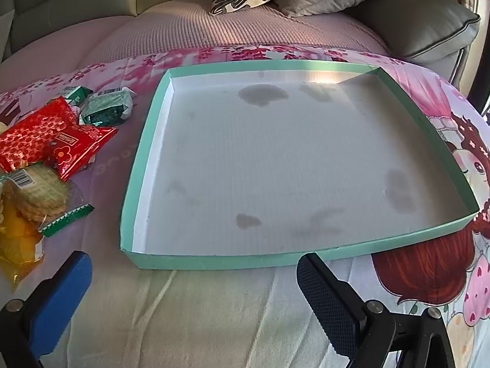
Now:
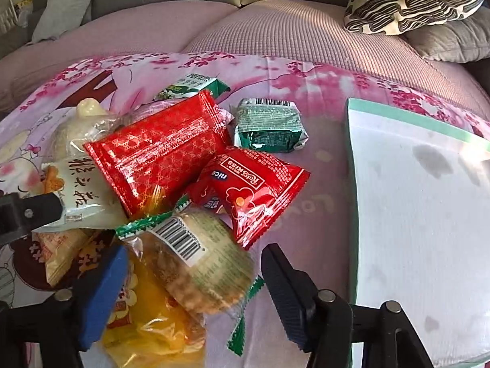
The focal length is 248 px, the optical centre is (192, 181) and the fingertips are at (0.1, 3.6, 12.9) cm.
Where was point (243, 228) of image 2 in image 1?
[63, 170]
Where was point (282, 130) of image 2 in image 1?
[108, 107]
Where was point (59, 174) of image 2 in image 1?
out of view
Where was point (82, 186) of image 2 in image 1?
out of view
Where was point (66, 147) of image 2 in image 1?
out of view
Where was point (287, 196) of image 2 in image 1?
[96, 147]
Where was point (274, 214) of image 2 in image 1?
[84, 159]
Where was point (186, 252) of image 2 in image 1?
[21, 183]
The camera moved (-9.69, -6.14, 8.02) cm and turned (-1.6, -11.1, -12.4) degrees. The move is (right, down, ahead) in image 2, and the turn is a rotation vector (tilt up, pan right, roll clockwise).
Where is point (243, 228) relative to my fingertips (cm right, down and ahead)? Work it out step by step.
In image 1: (63, 170)
Lens distortion: too large to triangulate
Estimated depth ≈ 13.3 cm
Right of the camera = (x − centre x) × depth / focal length = (243 − 192) × 13.3 / 248 = 2.7 cm
Down from the camera = (y − centre y) × depth / focal length = (228 − 181) × 13.3 / 248 = 2.5 cm
From the fingertips = (right, down, depth) − fingertips = (2.7, 2.5, 13.3) − (0.1, 3.6, 12.9) = (2.6, -1.1, 0.4) cm
Between the fingers? maybe
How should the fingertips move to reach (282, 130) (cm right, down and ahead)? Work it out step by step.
In image 1: (108, 107)
Lens distortion: too large to triangulate
Estimated depth ≈ 19.0 cm
Right of the camera ≈ 7.4 cm
Down from the camera ≈ -4.2 cm
From the fingertips = (right, down, depth) − fingertips = (7.4, -4.2, 19.0) − (0.1, 3.6, 12.9) = (7.3, -7.8, 6.1) cm
Between the fingers? no
